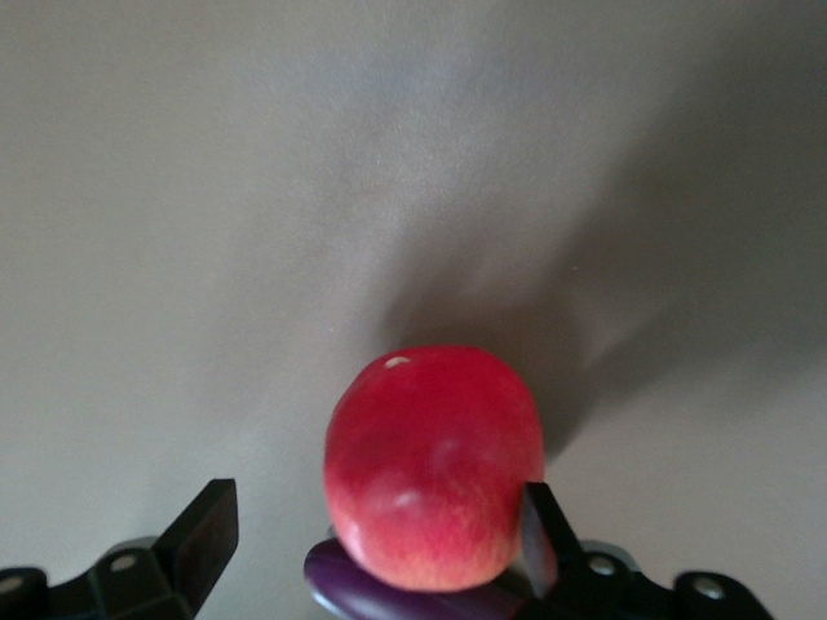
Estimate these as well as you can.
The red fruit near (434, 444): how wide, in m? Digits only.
0.066
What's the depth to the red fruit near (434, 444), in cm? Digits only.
13.5
